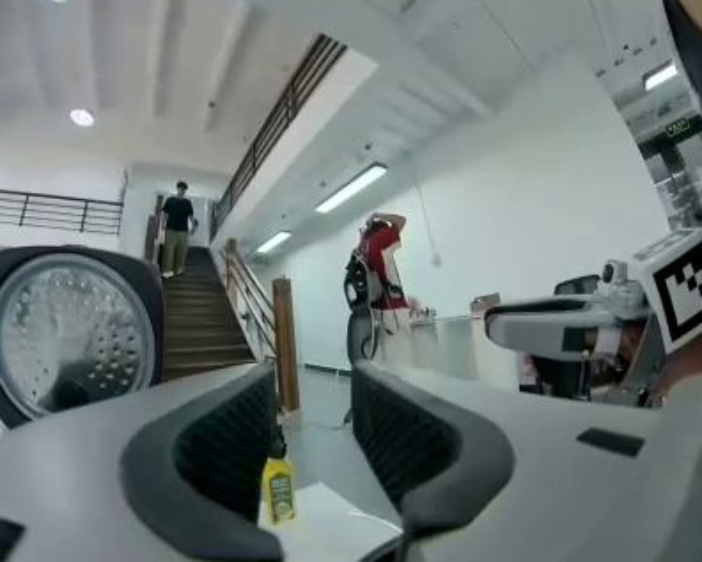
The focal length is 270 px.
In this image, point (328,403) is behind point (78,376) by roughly 2.7 m.
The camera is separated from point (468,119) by 2.3 m.
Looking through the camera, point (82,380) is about 0.2 m away.
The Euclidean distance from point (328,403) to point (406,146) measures 3.0 m.
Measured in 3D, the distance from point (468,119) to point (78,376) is 3.1 m.
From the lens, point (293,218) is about 4.4 m away.
